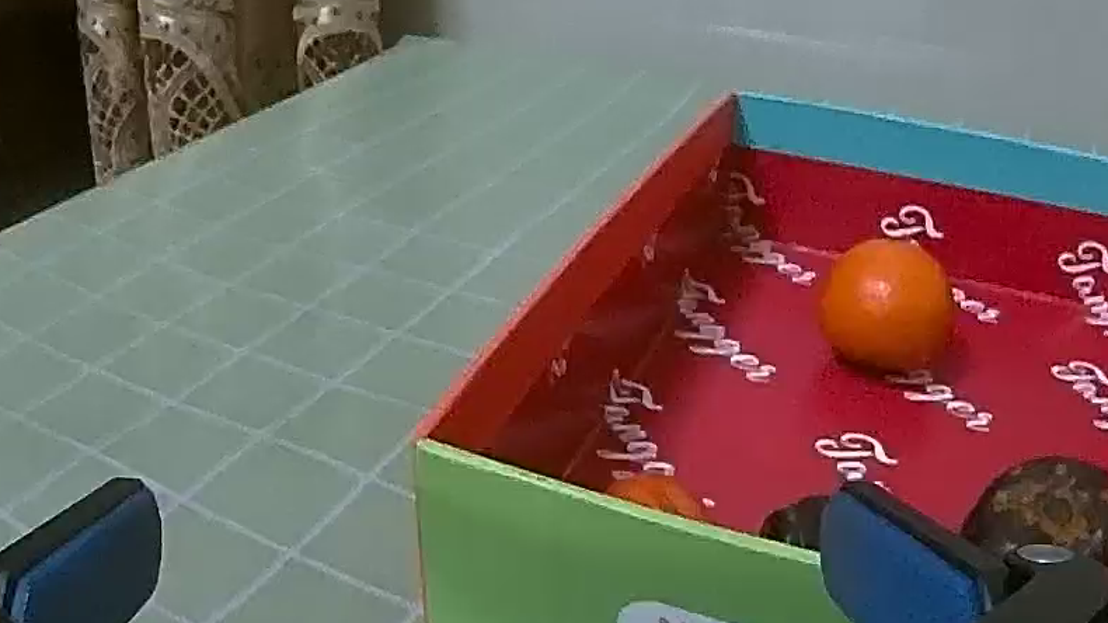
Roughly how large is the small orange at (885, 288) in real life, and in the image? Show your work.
Real span ≈ 3.8 cm
Edges: (885, 240), (885, 371)
Apparent span = 371 - 240 = 131 px
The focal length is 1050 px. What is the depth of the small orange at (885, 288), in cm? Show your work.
Depth = focal length * real span / apparent span = 1050 * 3.8 / 131 = 30.5 cm
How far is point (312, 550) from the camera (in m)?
0.24
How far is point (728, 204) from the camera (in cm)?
38.5
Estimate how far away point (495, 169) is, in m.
0.47
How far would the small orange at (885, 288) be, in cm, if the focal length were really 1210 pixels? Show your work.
Depth = focal length * real span / apparent span = 1210 * 3.8 / 131 = 35.1 cm
